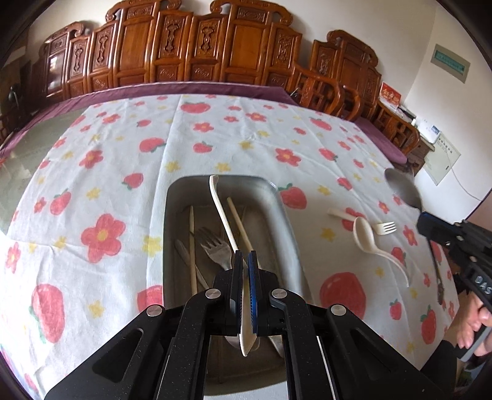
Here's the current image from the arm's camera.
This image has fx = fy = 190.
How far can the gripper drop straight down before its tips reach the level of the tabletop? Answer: The tips are 0.076 meters up.
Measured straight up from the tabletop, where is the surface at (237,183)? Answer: Its height is 0.043 meters.
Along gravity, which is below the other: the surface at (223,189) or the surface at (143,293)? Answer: It's the surface at (143,293).
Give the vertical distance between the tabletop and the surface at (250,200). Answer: It's 0.016 meters up.
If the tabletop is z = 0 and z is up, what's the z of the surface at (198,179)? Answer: Its height is 0.049 meters.
